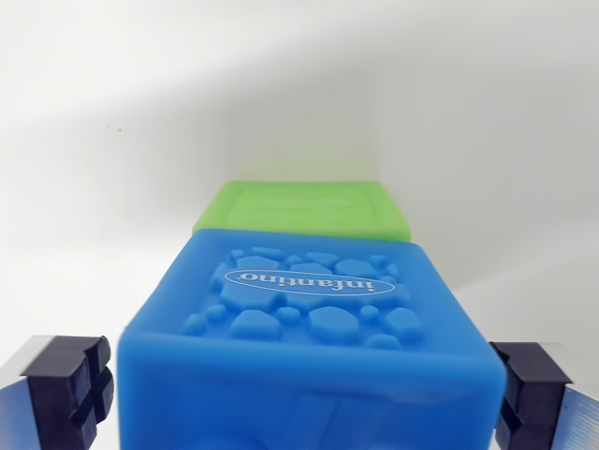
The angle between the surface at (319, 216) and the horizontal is 89 deg.
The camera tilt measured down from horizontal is 74 deg.
